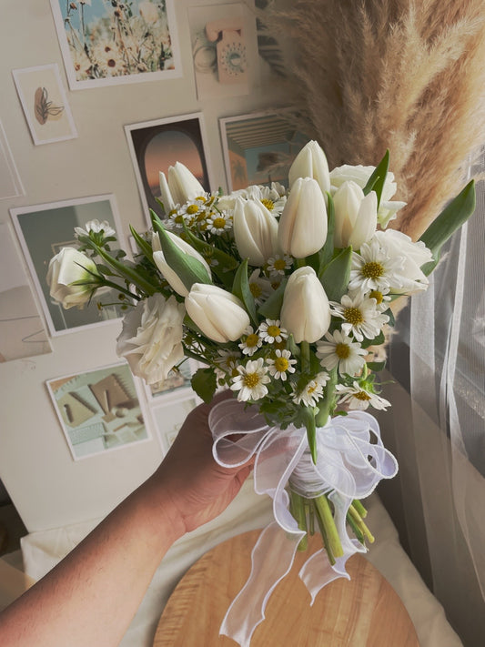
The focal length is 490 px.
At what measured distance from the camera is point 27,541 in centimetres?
140

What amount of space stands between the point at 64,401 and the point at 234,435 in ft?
2.10

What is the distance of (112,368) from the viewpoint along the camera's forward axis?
121 centimetres

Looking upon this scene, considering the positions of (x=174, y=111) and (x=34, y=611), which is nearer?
(x=34, y=611)

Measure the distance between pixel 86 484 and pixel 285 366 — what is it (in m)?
1.12

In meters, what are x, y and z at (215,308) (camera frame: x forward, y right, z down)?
(0.45, -0.03, -0.01)

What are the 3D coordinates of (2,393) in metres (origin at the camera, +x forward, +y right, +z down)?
(1.16, -0.57, 0.17)

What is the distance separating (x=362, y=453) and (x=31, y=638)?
1.72ft

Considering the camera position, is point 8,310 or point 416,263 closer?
point 416,263

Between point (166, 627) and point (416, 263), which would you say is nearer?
point (416, 263)

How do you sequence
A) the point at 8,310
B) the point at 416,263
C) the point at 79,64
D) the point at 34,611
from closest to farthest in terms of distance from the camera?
1. the point at 416,263
2. the point at 34,611
3. the point at 79,64
4. the point at 8,310

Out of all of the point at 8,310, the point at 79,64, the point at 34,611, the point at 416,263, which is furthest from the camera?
the point at 8,310

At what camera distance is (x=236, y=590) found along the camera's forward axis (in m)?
1.06

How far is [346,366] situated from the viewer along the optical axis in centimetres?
49

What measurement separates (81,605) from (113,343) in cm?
58

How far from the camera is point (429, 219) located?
762 mm

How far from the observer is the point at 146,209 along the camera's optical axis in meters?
1.02

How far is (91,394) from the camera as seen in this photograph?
1240 mm

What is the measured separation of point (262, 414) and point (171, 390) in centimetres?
62

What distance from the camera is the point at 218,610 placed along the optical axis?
1.03m

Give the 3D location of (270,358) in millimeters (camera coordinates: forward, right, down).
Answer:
(494, 28, 36)

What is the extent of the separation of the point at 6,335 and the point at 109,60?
2.00 feet

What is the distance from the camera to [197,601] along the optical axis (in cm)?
105
